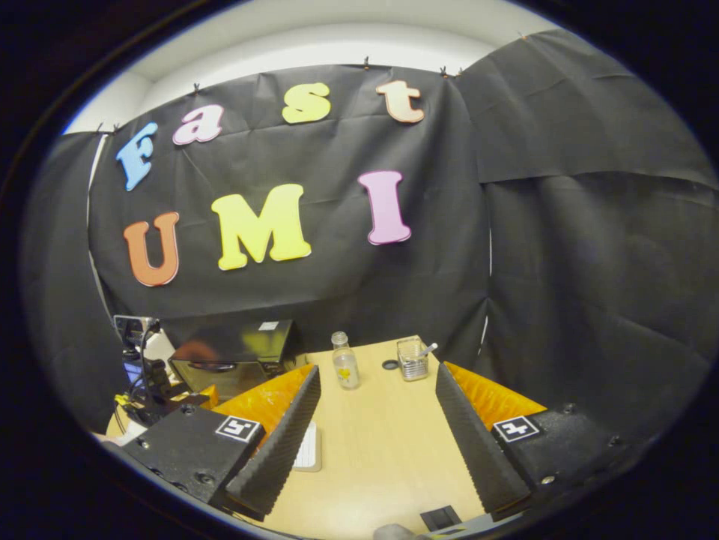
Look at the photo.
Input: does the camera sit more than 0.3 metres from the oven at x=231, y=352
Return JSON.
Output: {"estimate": true}
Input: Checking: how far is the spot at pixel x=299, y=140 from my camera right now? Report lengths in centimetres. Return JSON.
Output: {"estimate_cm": 77.4}
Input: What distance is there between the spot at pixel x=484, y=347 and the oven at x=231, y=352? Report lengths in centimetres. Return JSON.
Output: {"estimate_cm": 107.5}
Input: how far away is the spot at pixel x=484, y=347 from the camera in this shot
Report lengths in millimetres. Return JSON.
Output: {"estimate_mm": 995}
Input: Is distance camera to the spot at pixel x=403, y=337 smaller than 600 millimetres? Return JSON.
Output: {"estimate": false}
